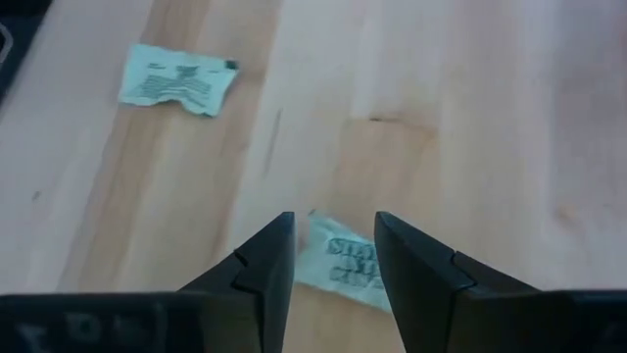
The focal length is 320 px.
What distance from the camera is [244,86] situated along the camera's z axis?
0.539 ft

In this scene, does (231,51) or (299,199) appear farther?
(231,51)

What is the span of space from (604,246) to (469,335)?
0.119 meters

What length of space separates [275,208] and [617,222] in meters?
0.145

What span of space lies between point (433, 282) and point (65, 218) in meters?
0.164

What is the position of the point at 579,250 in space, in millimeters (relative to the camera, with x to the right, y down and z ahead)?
(111, 31, 130)

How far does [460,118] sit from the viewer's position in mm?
151

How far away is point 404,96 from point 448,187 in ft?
0.161

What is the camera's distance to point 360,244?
0.129 meters

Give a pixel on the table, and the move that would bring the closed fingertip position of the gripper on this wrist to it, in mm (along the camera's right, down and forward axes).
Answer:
(470,117), offset (66, -46, 42)

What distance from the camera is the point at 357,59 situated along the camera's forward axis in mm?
165

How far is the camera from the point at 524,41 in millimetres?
162

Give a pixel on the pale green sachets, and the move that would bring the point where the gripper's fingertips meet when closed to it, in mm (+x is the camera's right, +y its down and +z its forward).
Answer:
(345, 265), offset (3, 17, 16)

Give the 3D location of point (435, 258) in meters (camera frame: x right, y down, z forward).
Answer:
(0.028, 0.019, 0.071)

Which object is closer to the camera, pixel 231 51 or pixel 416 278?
pixel 416 278

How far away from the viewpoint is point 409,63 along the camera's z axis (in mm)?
162

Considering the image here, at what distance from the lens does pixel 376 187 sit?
0.144 m

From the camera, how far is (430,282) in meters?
0.068

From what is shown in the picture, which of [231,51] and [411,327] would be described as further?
[231,51]
